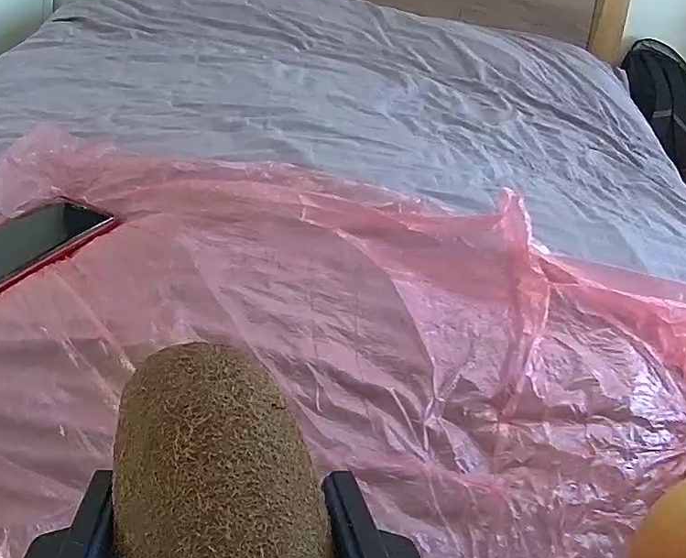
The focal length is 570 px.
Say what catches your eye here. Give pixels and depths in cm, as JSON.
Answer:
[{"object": "bed", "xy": [308, 91], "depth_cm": 79.4}, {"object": "phone", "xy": [13, 256], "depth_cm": 34.6}, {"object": "crinkled pink plastic sheet", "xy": [398, 309], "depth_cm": 34.1}]

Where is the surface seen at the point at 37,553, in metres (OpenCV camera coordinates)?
(-0.048, 0.044, 0.073)

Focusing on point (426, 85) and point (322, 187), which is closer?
point (322, 187)

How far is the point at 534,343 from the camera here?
345 mm

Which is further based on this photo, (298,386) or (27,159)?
(27,159)

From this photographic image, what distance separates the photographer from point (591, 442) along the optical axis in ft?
0.982

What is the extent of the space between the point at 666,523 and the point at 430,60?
1.190 metres

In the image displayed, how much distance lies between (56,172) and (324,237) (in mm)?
254

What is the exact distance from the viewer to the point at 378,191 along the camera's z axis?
45.9cm

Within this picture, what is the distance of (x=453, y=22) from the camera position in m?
1.333

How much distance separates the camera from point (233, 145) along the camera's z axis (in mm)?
545

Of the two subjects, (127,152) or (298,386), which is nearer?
(298,386)

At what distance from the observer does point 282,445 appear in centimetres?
9.7

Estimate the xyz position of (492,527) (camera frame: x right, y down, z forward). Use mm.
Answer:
(75, 112, 239)

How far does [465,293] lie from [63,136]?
1.282 ft

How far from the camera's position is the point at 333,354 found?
0.306m

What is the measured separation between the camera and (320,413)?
0.272 meters

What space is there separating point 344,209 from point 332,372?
154mm
